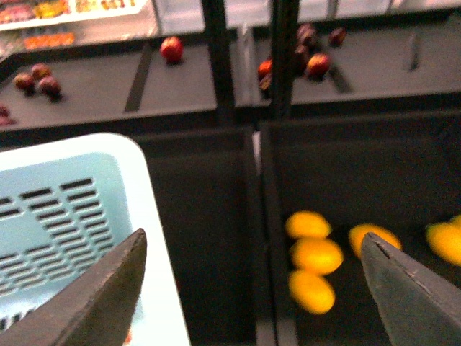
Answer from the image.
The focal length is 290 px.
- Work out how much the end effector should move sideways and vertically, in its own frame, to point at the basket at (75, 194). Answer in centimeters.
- left by 13.8 centimeters, down by 6.3 centimeters
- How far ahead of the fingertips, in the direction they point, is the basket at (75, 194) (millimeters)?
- 122 millimeters
